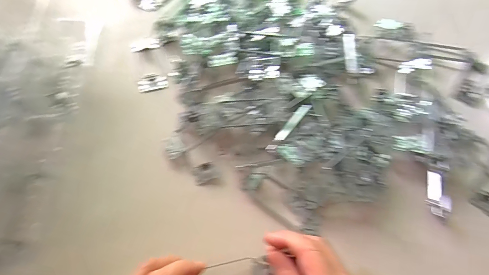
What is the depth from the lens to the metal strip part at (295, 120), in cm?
34.7
